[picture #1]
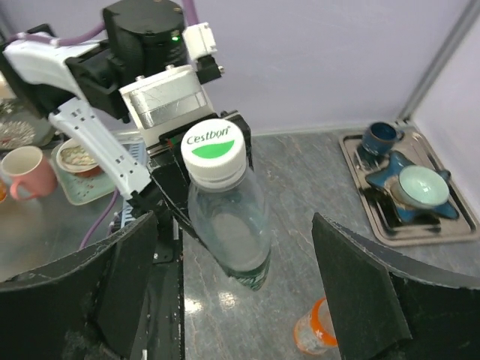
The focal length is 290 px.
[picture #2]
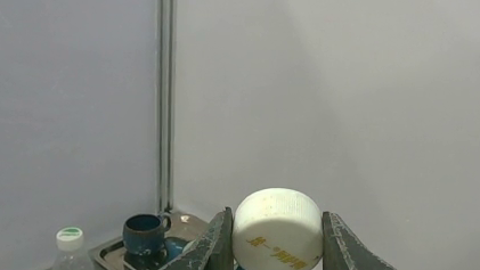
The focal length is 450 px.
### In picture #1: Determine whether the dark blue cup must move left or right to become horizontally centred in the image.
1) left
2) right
1)

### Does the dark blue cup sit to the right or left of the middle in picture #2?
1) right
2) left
2)

